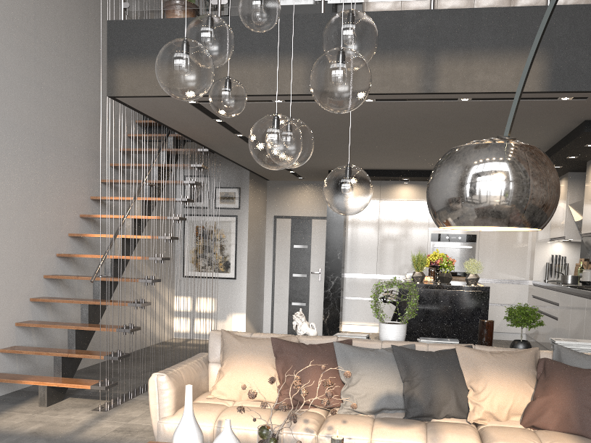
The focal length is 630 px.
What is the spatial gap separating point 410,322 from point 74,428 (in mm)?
3389

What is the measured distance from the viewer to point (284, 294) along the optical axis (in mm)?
10943

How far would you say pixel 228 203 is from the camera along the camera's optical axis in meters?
9.97

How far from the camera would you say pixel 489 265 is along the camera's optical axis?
368 inches

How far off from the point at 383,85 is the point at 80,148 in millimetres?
3836

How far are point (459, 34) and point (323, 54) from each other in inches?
109

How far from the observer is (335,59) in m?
2.44

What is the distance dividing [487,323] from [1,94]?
4.68m

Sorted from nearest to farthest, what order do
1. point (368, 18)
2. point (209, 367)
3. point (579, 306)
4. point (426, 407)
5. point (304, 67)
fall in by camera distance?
point (368, 18), point (426, 407), point (209, 367), point (304, 67), point (579, 306)

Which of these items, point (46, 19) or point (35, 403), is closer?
point (35, 403)

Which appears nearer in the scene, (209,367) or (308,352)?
(308,352)

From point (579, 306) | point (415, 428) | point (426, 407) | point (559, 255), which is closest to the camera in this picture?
point (415, 428)

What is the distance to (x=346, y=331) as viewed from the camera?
965cm

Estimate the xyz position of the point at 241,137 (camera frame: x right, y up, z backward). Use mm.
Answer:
(-583, 897, -7131)

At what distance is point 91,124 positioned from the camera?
24.8 ft

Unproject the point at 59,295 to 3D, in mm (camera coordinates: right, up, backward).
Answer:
(-2538, -794, -6782)

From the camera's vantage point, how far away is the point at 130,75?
5.40 m

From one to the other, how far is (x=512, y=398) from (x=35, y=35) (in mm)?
5516

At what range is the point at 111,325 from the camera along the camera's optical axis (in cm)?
602

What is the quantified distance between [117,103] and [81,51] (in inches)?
37.2

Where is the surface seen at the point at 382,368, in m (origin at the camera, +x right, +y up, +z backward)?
(0.58, -0.98, -4.14)

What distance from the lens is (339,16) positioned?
2767mm
